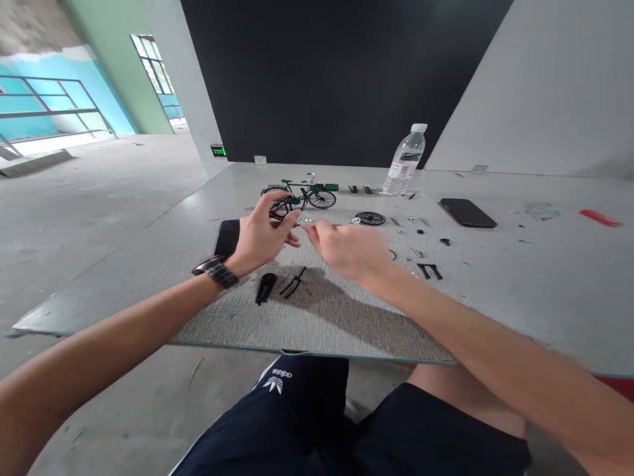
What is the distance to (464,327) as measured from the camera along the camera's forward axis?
0.22 meters

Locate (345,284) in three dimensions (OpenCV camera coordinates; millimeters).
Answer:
(43, 95, 325)

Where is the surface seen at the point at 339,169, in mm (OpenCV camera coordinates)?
(84, -343, 773)

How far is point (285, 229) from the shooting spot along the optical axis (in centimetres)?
30.0

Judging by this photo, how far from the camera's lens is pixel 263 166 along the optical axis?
818mm

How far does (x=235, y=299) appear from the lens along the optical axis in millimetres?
291

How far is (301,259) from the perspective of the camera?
0.36 metres

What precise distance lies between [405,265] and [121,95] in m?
5.99

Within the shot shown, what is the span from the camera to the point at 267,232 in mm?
279

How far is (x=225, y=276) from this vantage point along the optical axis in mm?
250

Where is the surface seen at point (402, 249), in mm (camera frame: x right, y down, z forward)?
(162, 29, 401)

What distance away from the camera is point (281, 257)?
0.37 m

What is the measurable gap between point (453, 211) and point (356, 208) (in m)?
0.25

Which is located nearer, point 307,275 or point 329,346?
point 329,346

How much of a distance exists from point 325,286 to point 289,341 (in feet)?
0.35

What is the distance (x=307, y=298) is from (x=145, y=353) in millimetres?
198

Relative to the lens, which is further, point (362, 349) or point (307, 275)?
point (307, 275)

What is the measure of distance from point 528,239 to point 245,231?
22.77 inches

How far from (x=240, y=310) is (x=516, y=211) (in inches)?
28.95

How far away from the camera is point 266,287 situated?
1.019 feet

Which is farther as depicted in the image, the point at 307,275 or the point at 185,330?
the point at 307,275
